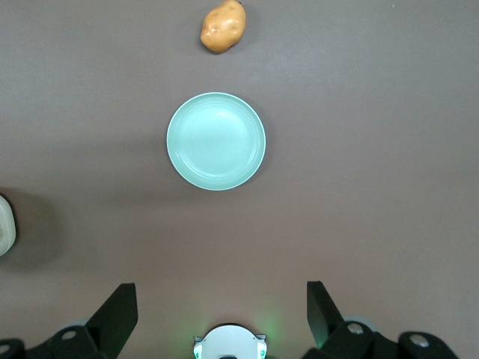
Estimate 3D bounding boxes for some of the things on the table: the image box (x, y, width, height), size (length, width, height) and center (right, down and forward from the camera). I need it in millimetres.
turquoise plate: [167, 93, 99, 98], [194, 193, 19], [-47, -75, 594] mm

